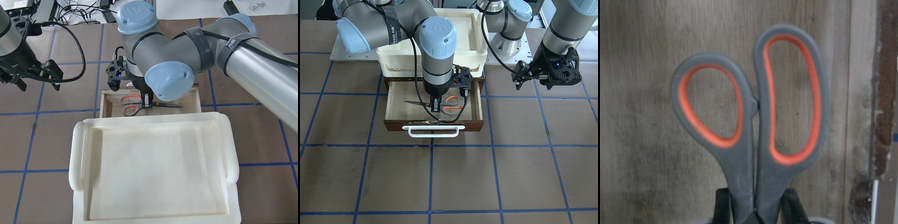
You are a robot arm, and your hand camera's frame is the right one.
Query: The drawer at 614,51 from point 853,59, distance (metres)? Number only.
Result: 0.155
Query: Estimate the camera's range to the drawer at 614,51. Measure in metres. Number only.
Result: 0.188
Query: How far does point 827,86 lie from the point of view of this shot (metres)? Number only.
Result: 0.143
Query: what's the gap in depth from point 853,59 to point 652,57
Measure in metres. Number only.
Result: 0.039
